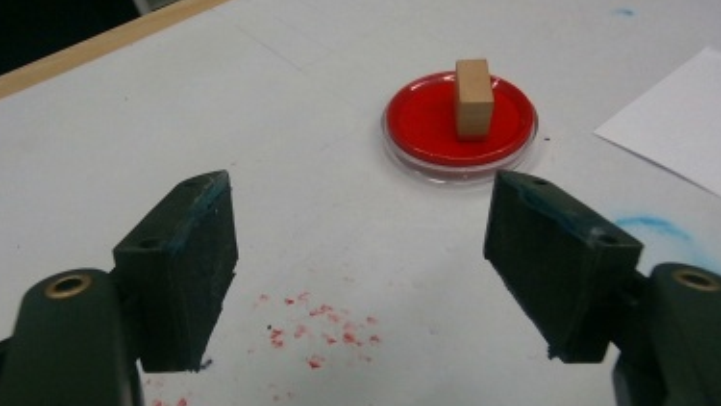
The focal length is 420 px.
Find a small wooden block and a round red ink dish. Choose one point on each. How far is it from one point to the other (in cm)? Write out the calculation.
Small wooden block: at (473, 89), depth ~ 19.5 cm
Round red ink dish: at (448, 160), depth ~ 20.1 cm
Difference across the image ~ 3.4 cm
Depth difference = 20.1 - 19.5 = 0.6 cm
Total distance = sqrt(difference across the image**2 + depth difference**2) = sqrt(3.4**2 + 0.6**2) = 3.5 cm
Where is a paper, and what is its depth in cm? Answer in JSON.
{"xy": [681, 126], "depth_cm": 21.2}
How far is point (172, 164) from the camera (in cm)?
24.7
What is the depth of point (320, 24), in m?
0.331
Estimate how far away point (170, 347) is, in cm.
7.7
